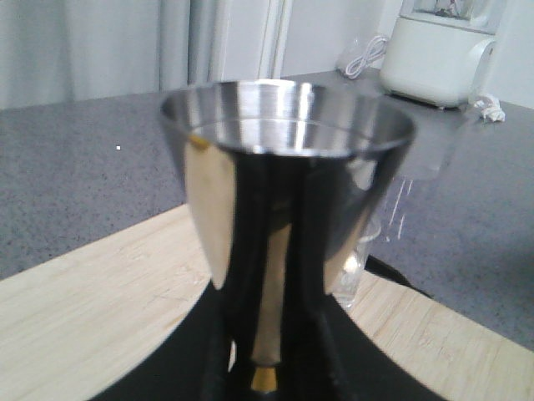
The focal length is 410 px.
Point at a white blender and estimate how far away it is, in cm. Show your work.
Location: (442, 43)
Edge pixels: (393, 31), (490, 58)
Apparent span = sqrt((490 - 393)^2 + (58 - 31)^2) = 101 px
Real span ≈ 20.6 cm
Depth = focal length * real span / apparent span = 410 * 20.6 / 101 = 83.6 cm
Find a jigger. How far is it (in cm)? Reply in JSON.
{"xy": [288, 163], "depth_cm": 5.6}
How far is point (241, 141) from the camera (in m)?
0.11
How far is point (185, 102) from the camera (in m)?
0.09
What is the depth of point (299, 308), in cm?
7.6
